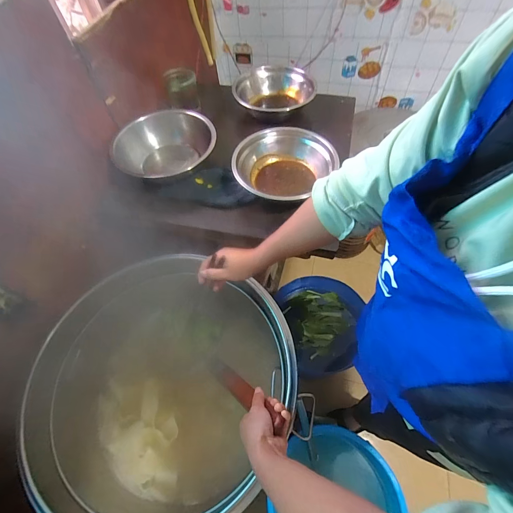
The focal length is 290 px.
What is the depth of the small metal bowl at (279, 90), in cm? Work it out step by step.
Edges: (231, 91), (316, 89)
Real size ≈ 25.6 cm
Size in the image = √((316 − 231)² + (91 − 89)²) = 85 px
Distance from the camera = focal length × real size ÷ size in the image = 290 × 25.6 ÷ 85 = 87.3 cm
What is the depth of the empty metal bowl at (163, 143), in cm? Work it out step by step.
Edges: (110, 155), (216, 133)
Real size ≈ 28.2 cm
Size in the image = √((216 − 110)² + (155 − 133)²) = 108 px
Distance from the camera = focal length × real size ÷ size in the image = 290 × 28.2 ÷ 108 = 75.7 cm
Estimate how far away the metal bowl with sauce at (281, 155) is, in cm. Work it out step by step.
Edges: (231, 163), (340, 163)
Real size ≈ 26.8 cm
Size in the image = 340 − 231 = 109 px
Distance from the camera = focal length × real size ÷ size in the image = 290 × 26.8 ÷ 109 = 71.3 cm
